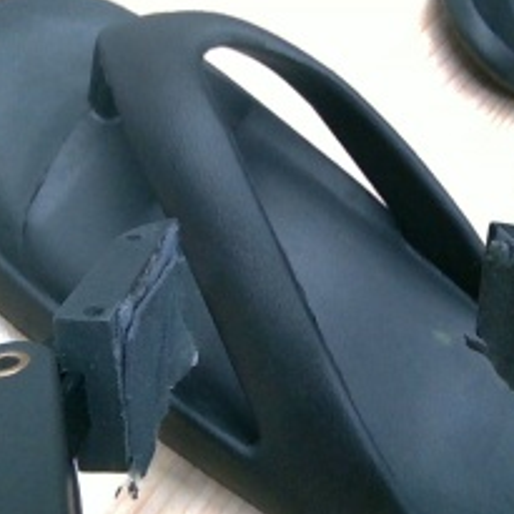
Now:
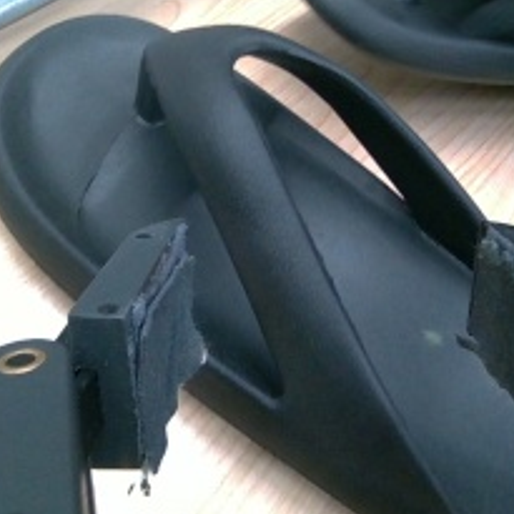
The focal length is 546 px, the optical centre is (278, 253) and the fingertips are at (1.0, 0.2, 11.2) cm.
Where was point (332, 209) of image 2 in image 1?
[309, 220]
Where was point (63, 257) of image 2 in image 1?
[6, 281]
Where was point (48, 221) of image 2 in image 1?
out of view
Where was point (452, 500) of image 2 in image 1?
out of view
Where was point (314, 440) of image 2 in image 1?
[291, 489]
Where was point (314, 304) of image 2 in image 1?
[291, 335]
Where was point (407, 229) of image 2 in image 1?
[391, 242]
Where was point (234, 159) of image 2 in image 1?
[200, 166]
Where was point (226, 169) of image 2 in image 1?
[191, 177]
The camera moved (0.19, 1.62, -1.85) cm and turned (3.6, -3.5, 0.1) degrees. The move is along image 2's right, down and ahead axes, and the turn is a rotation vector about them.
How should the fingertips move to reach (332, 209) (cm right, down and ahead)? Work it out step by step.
In image 1: (309, 220)
Lens distortion: small
Without the rotation = (309, 220) rotated by (-3.6, 3.5, -0.1) degrees = (343, 254)
Parallax in y = 254 - 209 = 45 px
Pixels from centre = 254 - 253 = 1 px
Depth = (focal length * move down - pixels from centre * move ahead) / parallax = (546 * 1.62 - 1 * (-1.85)) / 45 = (884.52 - (-1.85)) / 45 = 886.37 / 45 = 19.7 cm
Right of the camera = (x - centre x) * depth / focal length = (332 - 278) * 19.7 / 546 = 1.9 cm
Down from the camera = (y - centre y) * depth / focal length = (209 - 253) * 19.7 / 546 = -1.6 cm
From the fingertips = (right, down, depth) - fingertips = (1.9, -1.6, 19.7) - (1.0, 0.2, 11.2) = (0.9, -1.8, 8.5) cm
Between the fingers? no
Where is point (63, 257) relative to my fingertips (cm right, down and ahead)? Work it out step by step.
In image 1: (6, 281)
Lens distortion: small
Without the rotation = (6, 281) rotated by (-3.6, 3.5, -0.1) degrees = (45, 315)
Parallax in y = 315 - 257 = 58 px
Pixels from centre = 315 - 253 = 62 px
Depth = (focal length * move down - pixels from centre * move ahead) / parallax = (546 * 1.62 - 62 * (-1.85)) / 58 = (884.52 - (-114.7)) / 58 = 999.22 / 58 = 17.2 cm
Right of the camera = (x - centre x) * depth / focal length = (63 - 278) * 17.2 / 546 = -6.8 cm
Down from the camera = (y - centre y) * depth / focal length = (257 - 253) * 17.2 / 546 = 0.1 cm
From the fingertips = (right, down, depth) - fingertips = (-6.8, 0.1, 17.2) - (1.0, 0.2, 11.2) = (-7.8, -0.1, 6.0) cm
Between the fingers? no
